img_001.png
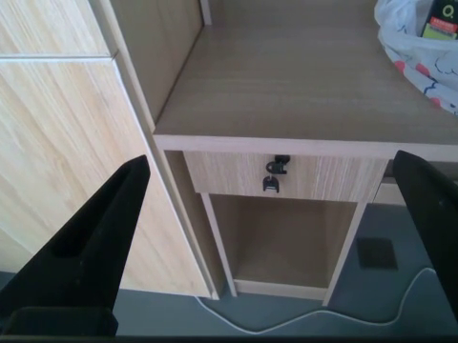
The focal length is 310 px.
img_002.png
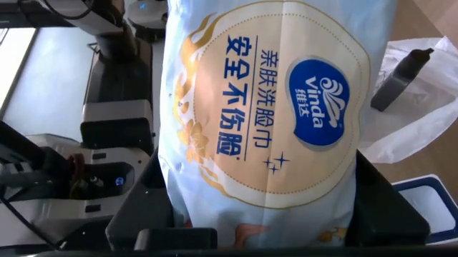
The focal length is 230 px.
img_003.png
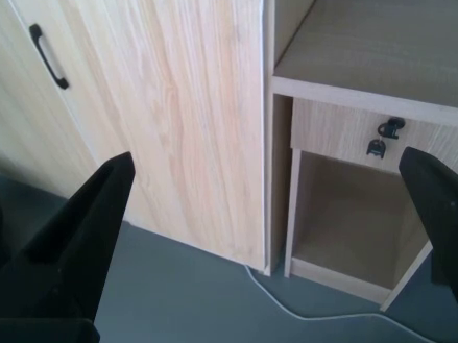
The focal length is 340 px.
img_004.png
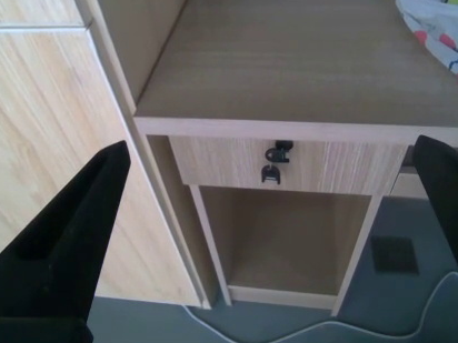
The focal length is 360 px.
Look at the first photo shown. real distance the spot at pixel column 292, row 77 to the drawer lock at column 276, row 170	144 mm.
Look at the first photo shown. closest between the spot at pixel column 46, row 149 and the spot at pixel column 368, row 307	The spot at pixel column 46, row 149.
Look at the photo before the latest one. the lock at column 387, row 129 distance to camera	433 mm.
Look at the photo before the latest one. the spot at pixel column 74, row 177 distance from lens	896 mm.
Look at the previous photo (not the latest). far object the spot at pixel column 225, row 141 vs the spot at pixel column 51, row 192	The spot at pixel column 51, row 192.
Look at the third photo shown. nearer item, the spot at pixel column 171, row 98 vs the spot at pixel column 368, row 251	The spot at pixel column 171, row 98.
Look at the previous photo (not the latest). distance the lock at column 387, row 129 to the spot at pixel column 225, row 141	249 mm.
